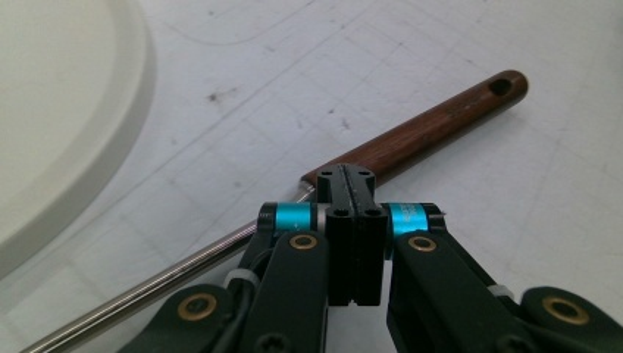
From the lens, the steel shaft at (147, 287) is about 10 centimetres away.
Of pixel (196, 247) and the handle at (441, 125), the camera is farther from the handle at (441, 125).
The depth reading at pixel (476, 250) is 13 centimetres.
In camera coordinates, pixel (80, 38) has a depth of 13 centimetres.
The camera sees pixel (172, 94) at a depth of 14 centimetres.
